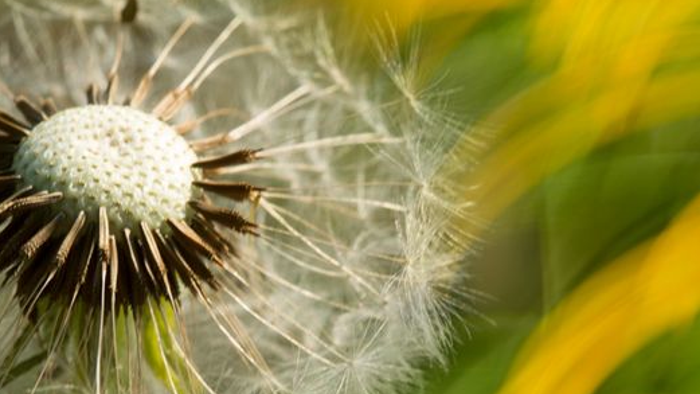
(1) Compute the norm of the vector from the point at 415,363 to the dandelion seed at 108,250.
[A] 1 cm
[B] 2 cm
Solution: [B]
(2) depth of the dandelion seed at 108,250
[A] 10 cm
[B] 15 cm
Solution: [B]
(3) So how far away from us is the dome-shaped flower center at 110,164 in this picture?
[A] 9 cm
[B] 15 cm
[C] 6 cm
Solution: [B]
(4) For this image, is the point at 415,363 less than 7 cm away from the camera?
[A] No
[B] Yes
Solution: [A]
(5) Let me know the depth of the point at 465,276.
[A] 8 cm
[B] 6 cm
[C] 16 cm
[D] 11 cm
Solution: [C]
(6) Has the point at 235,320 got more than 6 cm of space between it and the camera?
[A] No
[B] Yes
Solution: [B]
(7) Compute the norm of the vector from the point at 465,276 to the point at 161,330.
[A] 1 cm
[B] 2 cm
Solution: [B]
